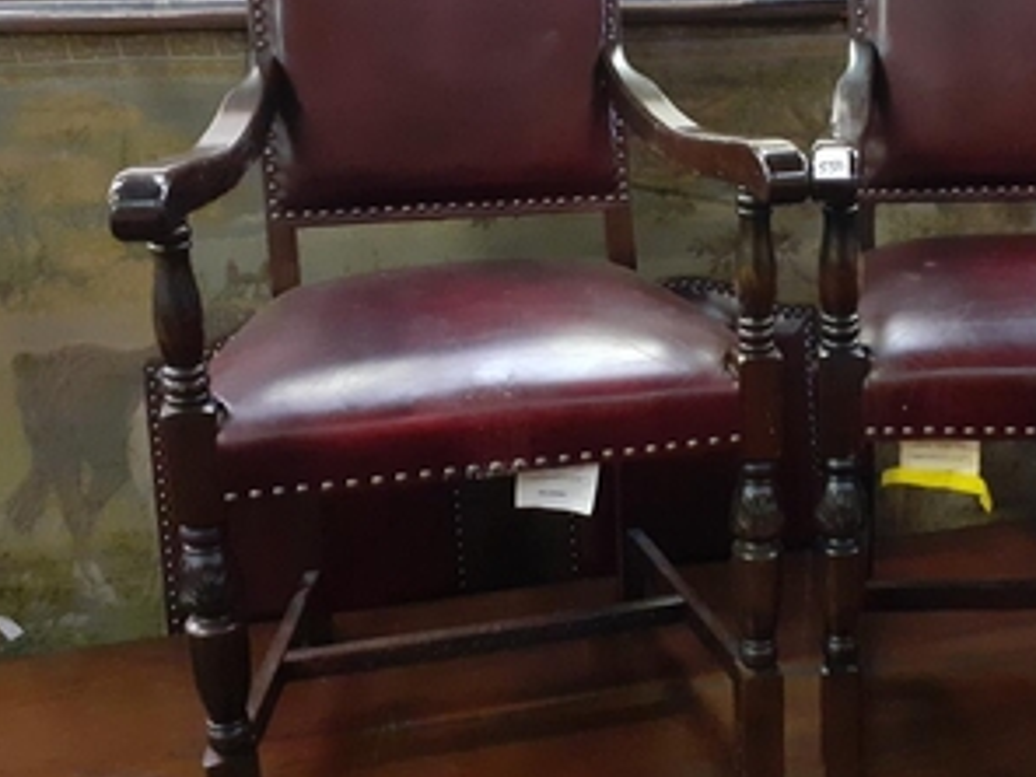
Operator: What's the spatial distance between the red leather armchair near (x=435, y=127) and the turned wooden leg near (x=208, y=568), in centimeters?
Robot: 62.0
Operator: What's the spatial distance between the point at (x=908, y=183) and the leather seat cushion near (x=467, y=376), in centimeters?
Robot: 70.0
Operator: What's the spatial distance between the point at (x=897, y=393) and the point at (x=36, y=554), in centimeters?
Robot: 112.9
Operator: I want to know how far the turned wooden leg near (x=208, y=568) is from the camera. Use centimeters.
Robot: 179.1
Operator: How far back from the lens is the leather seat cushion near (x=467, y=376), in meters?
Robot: 1.826
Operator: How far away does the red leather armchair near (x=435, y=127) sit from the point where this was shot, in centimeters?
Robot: 221.0
